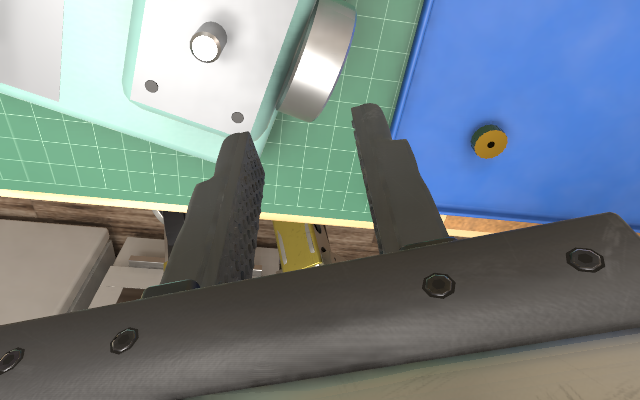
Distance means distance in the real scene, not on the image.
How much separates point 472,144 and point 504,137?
0.89 inches

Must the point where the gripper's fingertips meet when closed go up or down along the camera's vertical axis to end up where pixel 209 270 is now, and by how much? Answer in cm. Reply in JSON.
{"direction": "down", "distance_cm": 3.8}

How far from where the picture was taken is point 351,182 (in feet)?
1.109

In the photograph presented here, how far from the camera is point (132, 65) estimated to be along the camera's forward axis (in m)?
0.177

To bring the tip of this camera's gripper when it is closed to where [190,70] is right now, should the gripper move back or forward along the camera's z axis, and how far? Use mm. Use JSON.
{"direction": "forward", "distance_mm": 27}

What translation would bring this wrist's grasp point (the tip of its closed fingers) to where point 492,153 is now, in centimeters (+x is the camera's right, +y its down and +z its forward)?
(13.7, -1.4, 15.4)

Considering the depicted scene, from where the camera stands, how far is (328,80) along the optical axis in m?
0.178

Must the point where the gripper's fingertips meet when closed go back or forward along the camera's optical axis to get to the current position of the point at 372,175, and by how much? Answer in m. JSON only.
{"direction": "back", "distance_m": 0.044}

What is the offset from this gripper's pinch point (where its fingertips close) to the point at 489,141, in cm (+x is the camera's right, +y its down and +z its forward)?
(13.2, -2.2, 14.8)

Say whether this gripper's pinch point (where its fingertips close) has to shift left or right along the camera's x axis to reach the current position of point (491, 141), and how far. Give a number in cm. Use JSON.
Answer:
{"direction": "right", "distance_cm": 13.3}

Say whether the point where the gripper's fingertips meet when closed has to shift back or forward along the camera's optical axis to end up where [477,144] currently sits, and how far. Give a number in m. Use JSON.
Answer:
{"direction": "forward", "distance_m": 0.149}

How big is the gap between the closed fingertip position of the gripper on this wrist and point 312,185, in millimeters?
188

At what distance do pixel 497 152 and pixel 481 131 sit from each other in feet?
0.072

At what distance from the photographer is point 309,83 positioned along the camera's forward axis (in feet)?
0.585

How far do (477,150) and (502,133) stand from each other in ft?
0.068

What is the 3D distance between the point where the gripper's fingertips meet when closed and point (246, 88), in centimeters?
5.2

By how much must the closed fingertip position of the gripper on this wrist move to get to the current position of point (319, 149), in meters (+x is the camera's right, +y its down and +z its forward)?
(0.005, -0.018, 0.167)

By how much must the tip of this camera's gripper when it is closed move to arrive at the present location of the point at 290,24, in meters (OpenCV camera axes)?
(-0.007, -0.052, 0.018)

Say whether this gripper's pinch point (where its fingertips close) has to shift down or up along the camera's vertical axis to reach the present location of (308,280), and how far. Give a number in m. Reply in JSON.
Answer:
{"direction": "down", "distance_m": 0.035}

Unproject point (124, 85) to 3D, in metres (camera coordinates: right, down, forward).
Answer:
(-0.090, -0.053, 0.185)
